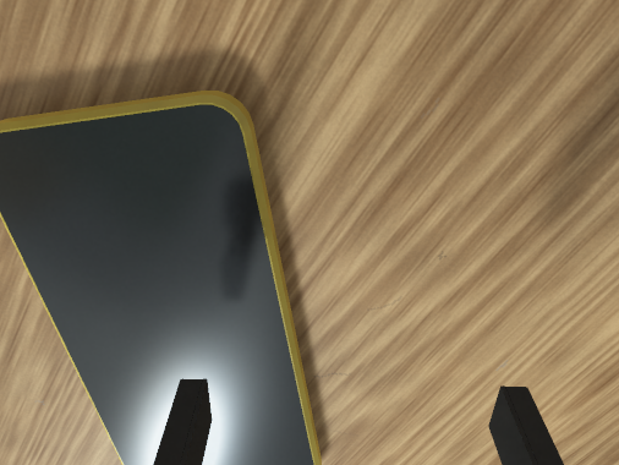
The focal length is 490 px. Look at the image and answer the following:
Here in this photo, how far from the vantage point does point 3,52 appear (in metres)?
0.120

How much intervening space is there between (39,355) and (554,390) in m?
0.179

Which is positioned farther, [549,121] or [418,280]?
[418,280]

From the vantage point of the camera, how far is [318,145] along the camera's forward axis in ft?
0.427

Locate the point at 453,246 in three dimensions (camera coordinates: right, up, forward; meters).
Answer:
(0.043, -0.004, 0.144)

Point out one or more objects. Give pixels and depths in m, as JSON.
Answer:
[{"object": "phone", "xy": [162, 277], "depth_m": 0.142}]

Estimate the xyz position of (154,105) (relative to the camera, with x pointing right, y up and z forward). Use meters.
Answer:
(-0.038, 0.031, 0.119)

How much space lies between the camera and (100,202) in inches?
5.15

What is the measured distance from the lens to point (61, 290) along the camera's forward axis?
0.146 meters

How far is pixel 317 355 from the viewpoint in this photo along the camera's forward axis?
16.6 centimetres

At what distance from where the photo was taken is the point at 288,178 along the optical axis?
135 millimetres

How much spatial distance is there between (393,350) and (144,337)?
0.081 meters

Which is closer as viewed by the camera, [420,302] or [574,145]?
[574,145]

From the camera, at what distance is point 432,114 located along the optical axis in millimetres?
125

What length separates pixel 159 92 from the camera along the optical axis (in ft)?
0.408

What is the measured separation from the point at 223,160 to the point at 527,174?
0.082 meters

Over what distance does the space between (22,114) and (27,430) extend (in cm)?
12.6
